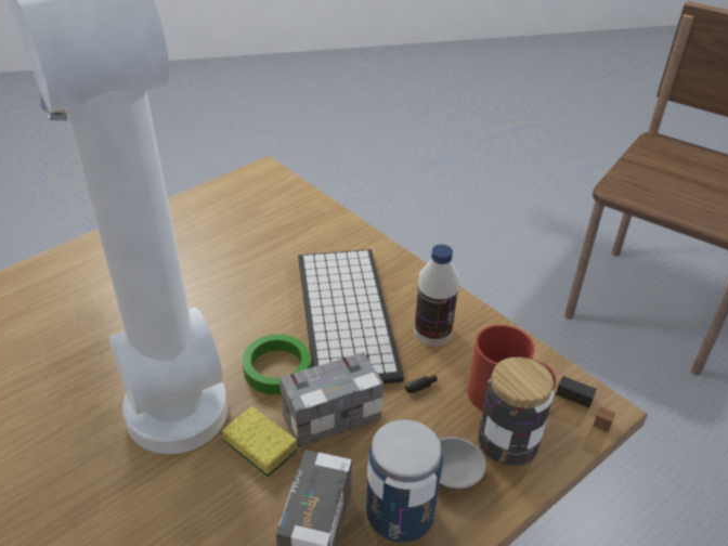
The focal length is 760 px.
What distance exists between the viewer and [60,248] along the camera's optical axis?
52.77 inches

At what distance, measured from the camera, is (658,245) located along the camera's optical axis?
104.85 inches

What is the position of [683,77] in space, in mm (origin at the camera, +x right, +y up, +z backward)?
(888, 545, -2185)

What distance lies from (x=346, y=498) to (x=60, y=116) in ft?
2.43

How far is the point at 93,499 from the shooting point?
95.6 centimetres

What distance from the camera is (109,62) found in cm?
70.2

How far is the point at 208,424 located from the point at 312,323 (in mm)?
253

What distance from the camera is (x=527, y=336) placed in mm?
1060

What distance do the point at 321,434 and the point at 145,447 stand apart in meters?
0.24

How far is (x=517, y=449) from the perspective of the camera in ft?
3.24

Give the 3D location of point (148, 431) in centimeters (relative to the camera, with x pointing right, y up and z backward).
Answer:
(-28.6, -21.1, -99.7)

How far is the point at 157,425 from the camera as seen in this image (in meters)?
1.01

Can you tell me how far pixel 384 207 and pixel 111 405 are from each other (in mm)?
1833

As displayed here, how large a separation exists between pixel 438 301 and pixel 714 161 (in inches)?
56.78

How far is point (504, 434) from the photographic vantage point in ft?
3.21

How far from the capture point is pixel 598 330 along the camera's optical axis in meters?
2.34

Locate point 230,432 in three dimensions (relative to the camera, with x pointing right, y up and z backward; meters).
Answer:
(-0.180, -0.215, -1.012)

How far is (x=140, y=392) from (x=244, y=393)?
198 millimetres
